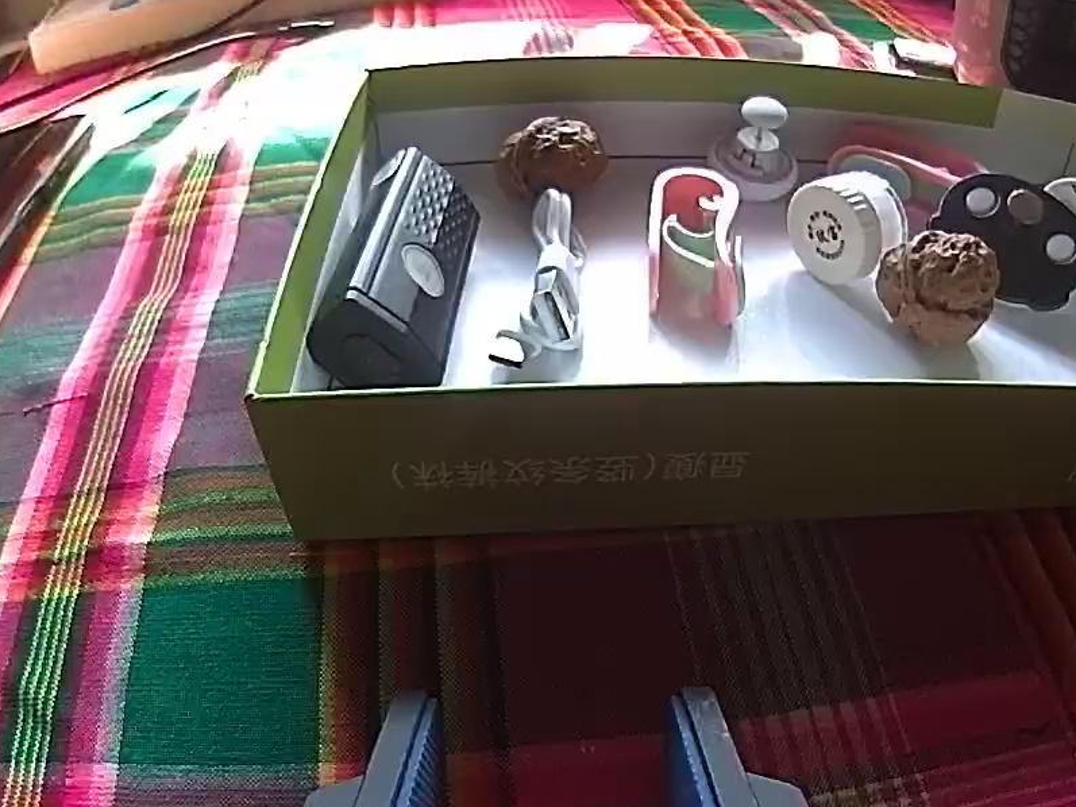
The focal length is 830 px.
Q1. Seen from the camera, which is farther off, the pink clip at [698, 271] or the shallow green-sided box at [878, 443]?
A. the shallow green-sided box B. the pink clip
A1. B

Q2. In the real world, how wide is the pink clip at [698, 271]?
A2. 2.2 centimetres

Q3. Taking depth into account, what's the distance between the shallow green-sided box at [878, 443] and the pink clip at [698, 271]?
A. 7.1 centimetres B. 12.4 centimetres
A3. A

